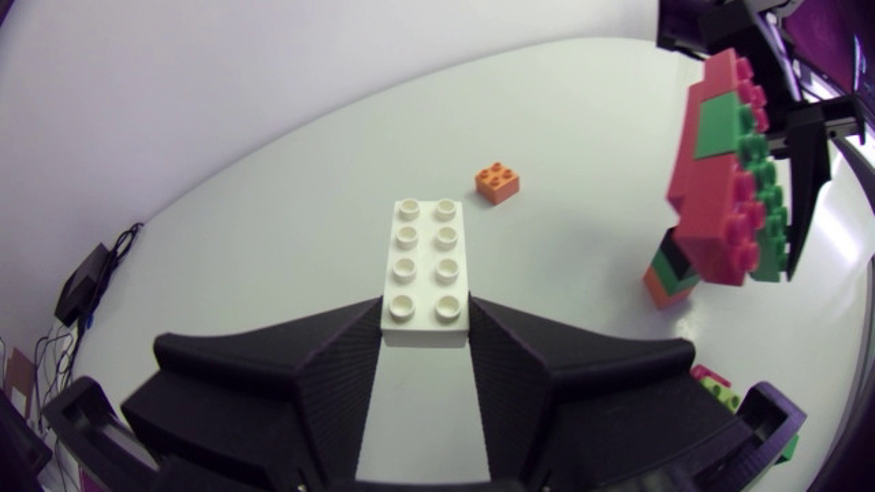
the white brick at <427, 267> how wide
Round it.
About 3 centimetres, judging by the image.
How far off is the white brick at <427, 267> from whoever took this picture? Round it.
12 centimetres from the camera.
